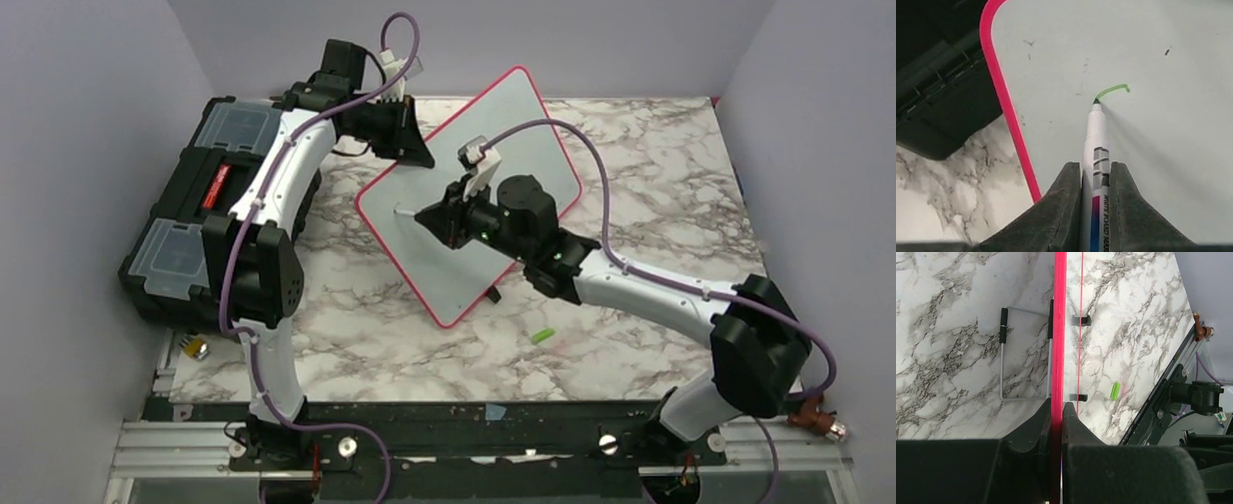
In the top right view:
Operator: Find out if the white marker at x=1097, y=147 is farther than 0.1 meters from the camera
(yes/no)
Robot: Yes.
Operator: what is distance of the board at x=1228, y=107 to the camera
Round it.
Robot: Approximately 17 centimeters.
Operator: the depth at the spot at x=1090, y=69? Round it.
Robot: Depth: 19 centimeters.
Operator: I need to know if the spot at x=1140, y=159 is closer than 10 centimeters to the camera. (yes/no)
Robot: No.
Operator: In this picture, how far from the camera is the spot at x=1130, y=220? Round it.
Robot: It's roughly 9 centimeters from the lens.
